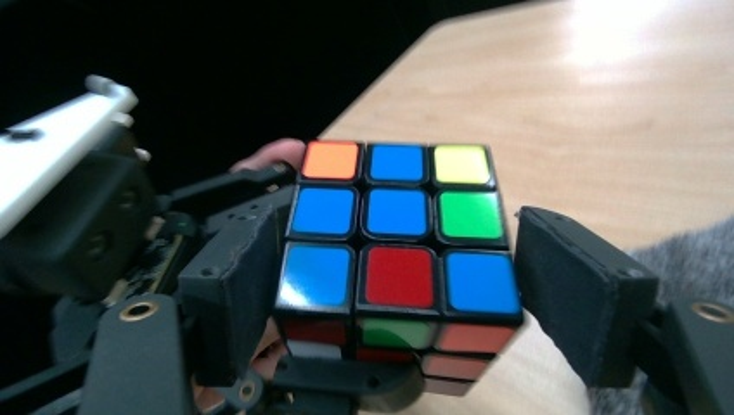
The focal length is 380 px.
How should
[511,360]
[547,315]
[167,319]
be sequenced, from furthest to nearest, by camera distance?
[511,360] > [547,315] > [167,319]

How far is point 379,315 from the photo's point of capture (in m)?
0.086

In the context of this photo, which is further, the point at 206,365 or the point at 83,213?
the point at 83,213

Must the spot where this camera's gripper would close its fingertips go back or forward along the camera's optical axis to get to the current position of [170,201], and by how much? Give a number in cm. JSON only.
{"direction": "forward", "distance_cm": 4.4}

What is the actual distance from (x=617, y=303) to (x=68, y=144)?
136 millimetres

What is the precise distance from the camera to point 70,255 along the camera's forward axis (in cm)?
10.2

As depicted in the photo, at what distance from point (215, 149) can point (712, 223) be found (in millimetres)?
949

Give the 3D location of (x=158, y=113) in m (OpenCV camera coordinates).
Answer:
(-0.474, -0.215, 0.854)

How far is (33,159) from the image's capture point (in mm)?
101

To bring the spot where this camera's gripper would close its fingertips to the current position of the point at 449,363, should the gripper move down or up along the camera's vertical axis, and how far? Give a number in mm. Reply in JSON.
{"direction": "down", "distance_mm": 35}

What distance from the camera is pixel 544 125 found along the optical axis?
1.054ft

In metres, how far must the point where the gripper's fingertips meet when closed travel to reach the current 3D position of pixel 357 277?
0.026

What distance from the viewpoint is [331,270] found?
0.093 metres

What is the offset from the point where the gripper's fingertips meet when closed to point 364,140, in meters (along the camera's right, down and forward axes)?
(-0.011, -0.089, 0.354)

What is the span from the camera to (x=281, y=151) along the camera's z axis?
167 mm

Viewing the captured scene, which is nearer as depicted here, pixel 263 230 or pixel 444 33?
pixel 263 230

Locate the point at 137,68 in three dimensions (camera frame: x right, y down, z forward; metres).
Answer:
(-0.497, -0.303, 0.813)

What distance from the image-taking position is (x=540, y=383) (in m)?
0.187

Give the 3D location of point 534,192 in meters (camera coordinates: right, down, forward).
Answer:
(0.123, -0.010, 0.275)

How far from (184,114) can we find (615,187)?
89.8cm

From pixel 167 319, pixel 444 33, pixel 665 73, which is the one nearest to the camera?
pixel 167 319

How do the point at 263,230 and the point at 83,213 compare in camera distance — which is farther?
the point at 83,213

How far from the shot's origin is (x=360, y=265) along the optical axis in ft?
0.305

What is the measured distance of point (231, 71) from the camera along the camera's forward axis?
934 millimetres

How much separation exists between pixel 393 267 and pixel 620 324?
0.154 ft

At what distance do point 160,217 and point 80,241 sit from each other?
4.0 cm

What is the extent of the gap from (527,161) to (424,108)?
179 mm
